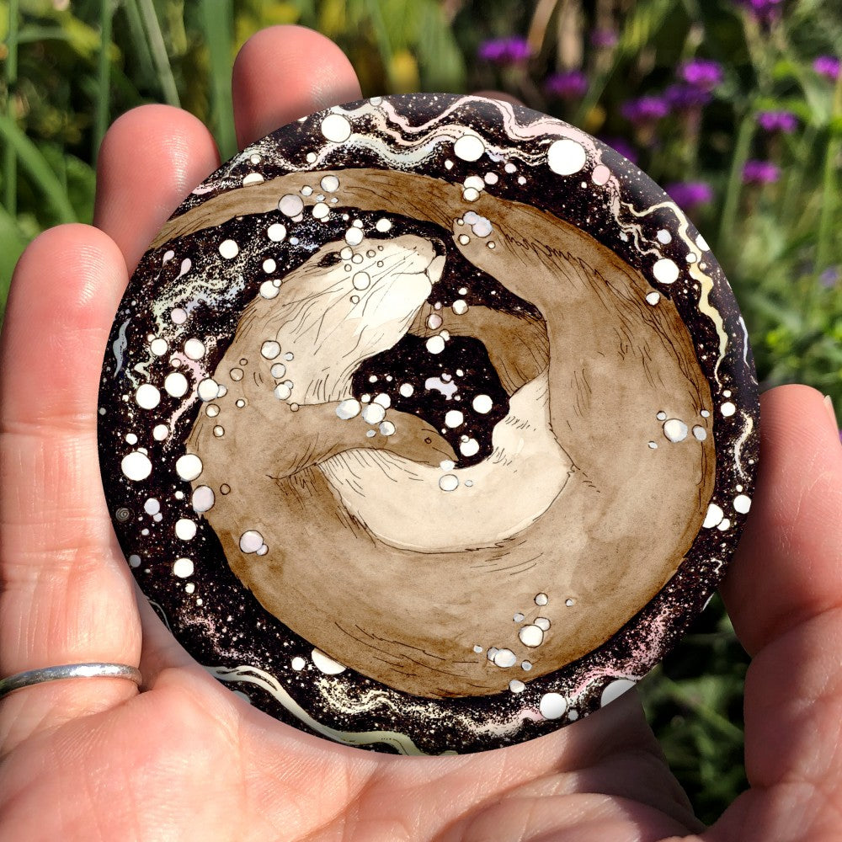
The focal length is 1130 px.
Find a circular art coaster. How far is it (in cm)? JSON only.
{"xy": [427, 423], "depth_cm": 16.2}
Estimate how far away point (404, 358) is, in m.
0.16
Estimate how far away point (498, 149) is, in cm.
16.3
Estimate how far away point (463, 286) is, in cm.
16.3
